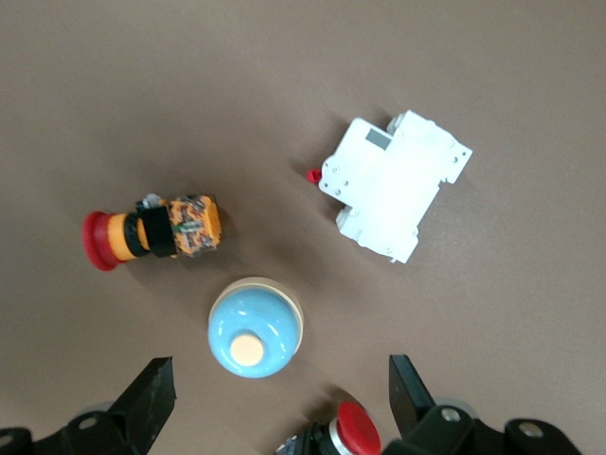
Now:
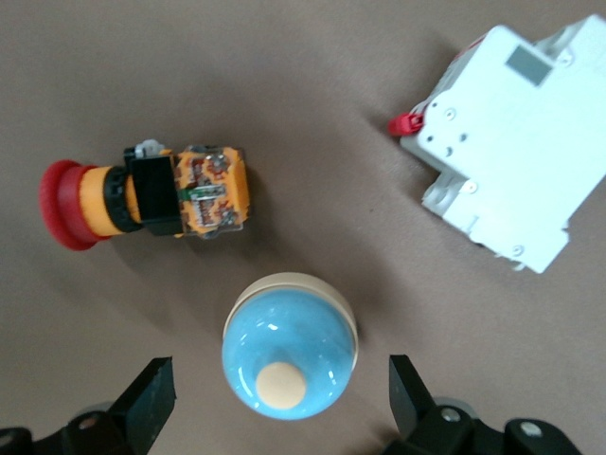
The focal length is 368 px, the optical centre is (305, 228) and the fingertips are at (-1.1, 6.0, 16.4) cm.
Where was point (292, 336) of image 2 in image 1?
[254, 317]
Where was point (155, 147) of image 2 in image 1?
[155, 199]
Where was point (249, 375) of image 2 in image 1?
[226, 345]
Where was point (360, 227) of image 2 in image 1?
[298, 241]
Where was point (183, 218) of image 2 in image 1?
[176, 244]
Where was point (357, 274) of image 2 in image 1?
[298, 273]
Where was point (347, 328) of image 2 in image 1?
[292, 310]
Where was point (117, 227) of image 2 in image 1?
[133, 253]
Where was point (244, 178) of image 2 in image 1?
[216, 214]
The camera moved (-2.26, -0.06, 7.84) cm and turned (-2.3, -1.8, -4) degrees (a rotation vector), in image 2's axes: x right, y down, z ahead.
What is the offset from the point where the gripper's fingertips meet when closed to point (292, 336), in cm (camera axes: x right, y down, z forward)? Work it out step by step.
Match in image 1: (254, 317)
Lens distortion: small
Corrected for the turn = (254, 317) rotated by (2.3, 1.8, 4) degrees = (261, 298)
Disparity in y = 298 − 336 = -38 px
Pixels from centre = 298 − 228 = 70 px
Depth = (focal length × move down − pixels from centre × move ahead) ÷ disparity = (368 × (-0.06) − 70 × 7.84) ÷ (-38) = (-22.08 − 548.8) ÷ (-38) = -570.88 ÷ (-38) = 15.0 cm
Right of the camera = (x − centre x) × depth ÷ focal length = (292 − 305) × 15.0 ÷ 368 = -0.5 cm
Down from the camera = (y − centre y) × depth ÷ focal length = (336 − 228) × 15.0 ÷ 368 = 4.4 cm
Offset = (right, down, depth) − fingertips = (-0.5, 4.4, 15.0) − (-1.1, 6.0, 16.4) = (0.6, -1.6, -1.4) cm
If I closed now, would that point be between the fingertips? maybe
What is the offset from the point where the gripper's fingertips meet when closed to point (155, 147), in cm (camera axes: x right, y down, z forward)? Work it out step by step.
Match in image 1: (155, 199)
Lens distortion: small
Corrected for the turn = (155, 199) rotated by (2.3, 1.8, 4) degrees = (171, 175)
Disparity in y = 175 − 147 = 28 px
Pixels from centre = 175 − 228 = -53 px
Depth = (focal length × move down − pixels from centre × move ahead) ÷ disparity = (368 × (-0.06) − (-53) × 7.84) ÷ 28 = (-22.08 − (-415.52)) ÷ 28 = 393.44 ÷ 28 = 14.1 cm
Right of the camera = (x − centre x) × depth ÷ focal length = (155 − 305) × 14.1 ÷ 368 = -5.7 cm
Down from the camera = (y − centre y) × depth ÷ focal length = (147 − 228) × 14.1 ÷ 368 = -3.1 cm
Offset = (right, down, depth) − fingertips = (-5.7, -3.1, 14.1) − (-1.1, 6.0, 16.4) = (-4.6, -9.1, -2.3) cm
If I closed now, would that point be between the fingertips? no
